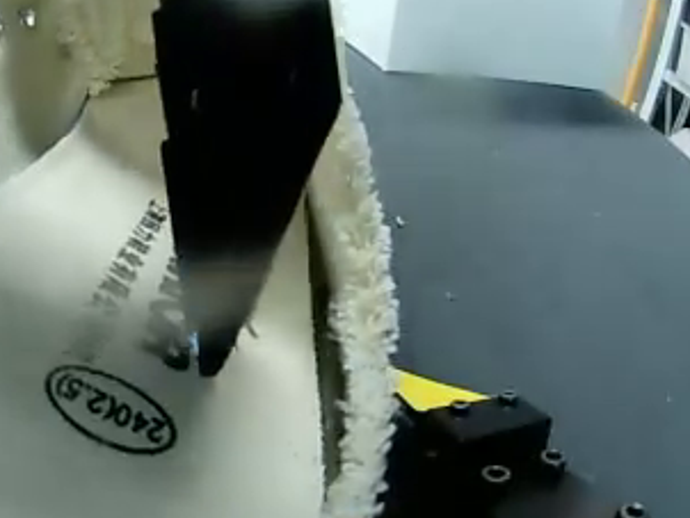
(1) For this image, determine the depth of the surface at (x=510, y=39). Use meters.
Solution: Approx. 0.37 meters.
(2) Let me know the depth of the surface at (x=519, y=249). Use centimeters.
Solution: Approx. 20 centimeters.
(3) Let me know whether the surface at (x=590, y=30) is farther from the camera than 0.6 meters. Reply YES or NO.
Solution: NO.
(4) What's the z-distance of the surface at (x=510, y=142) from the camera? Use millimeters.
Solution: Approx. 287 millimeters.
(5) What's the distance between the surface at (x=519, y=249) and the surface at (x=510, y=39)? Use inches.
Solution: Approx. 10 inches.
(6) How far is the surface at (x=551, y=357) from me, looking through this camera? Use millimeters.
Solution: Approx. 159 millimeters.
